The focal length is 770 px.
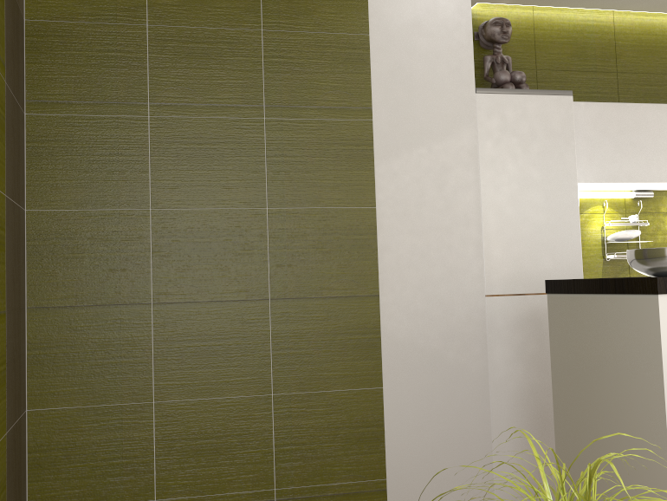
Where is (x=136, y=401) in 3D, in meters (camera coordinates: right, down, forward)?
(-0.85, 0.65, 3.30)

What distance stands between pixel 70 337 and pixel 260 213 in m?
0.98

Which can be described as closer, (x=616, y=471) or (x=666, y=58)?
(x=616, y=471)

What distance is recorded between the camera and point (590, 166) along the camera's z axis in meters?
4.08

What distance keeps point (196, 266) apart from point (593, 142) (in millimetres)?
2198

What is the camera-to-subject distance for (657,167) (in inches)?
165

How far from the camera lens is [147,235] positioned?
11.0ft

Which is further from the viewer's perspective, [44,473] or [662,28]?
[662,28]

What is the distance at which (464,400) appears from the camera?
3.69 m

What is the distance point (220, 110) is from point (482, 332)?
1625 millimetres

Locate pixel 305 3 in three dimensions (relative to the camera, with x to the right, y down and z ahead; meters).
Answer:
(-0.13, -1.16, 3.58)

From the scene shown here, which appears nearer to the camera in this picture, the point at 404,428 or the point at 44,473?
the point at 44,473

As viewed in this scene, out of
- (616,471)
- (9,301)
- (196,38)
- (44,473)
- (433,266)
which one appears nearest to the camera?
(616,471)

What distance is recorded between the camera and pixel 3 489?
260 centimetres

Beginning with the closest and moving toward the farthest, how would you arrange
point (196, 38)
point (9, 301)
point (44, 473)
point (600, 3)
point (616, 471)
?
1. point (616, 471)
2. point (9, 301)
3. point (44, 473)
4. point (196, 38)
5. point (600, 3)

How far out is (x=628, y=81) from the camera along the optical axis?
4.56 meters

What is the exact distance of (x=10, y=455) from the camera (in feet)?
9.04

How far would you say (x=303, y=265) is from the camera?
11.5ft

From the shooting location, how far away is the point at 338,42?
361cm

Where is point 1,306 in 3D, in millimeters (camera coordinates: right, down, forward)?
(-1133, 191, 2584)

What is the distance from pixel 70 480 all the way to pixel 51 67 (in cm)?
176

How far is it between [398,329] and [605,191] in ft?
5.45

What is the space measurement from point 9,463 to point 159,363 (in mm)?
778
